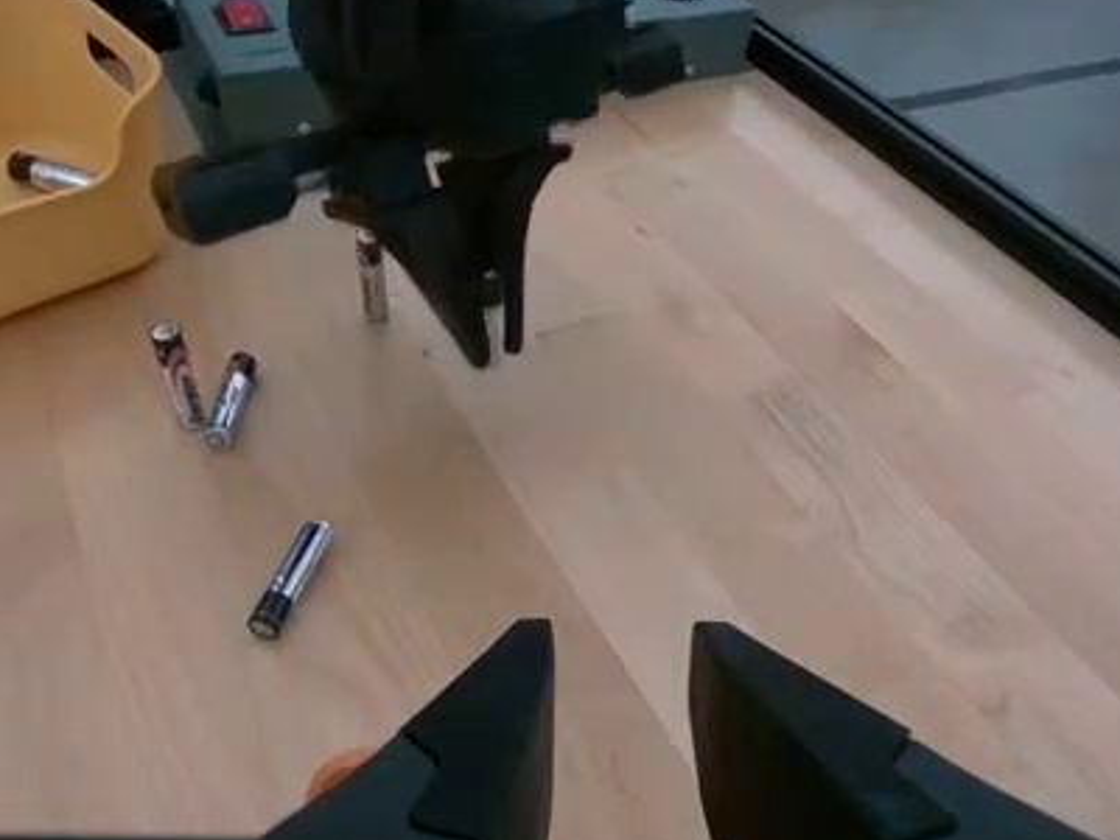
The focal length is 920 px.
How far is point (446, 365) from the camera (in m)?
0.369
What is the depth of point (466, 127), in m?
0.264
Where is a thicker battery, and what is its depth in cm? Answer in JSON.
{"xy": [239, 373], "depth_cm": 34.1}
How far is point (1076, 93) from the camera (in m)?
2.589
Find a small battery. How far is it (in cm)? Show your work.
Pixel: (301, 561)
Endpoints: (258, 636), (323, 522)
Size in pixels = √((323 − 258)² + (636 − 522)²) = 131 px
Physical size ≈ 4.4 cm
Depth = focal length × physical size ÷ size in pixels = 920 × 4.4 ÷ 131 = 30.9 cm
